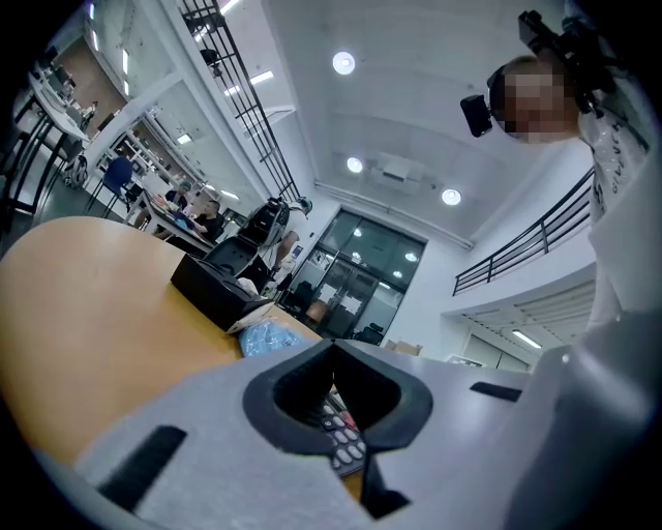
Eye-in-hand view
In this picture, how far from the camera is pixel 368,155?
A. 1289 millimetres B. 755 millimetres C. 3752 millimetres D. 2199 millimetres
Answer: C
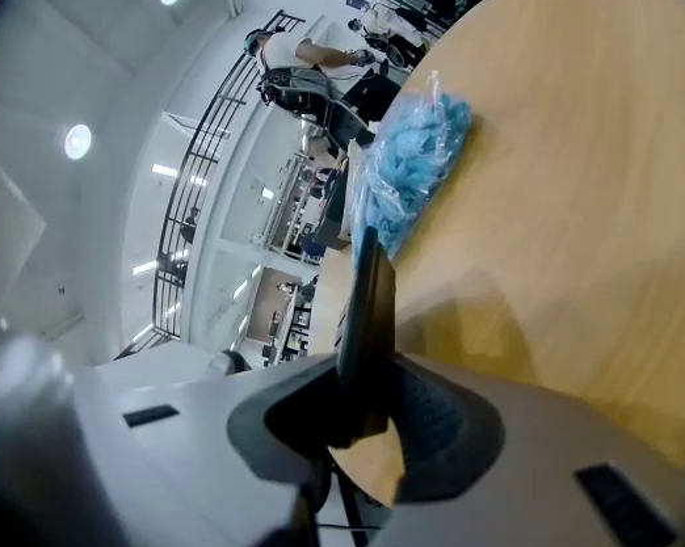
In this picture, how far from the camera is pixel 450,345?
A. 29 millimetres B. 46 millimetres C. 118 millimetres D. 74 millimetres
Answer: C
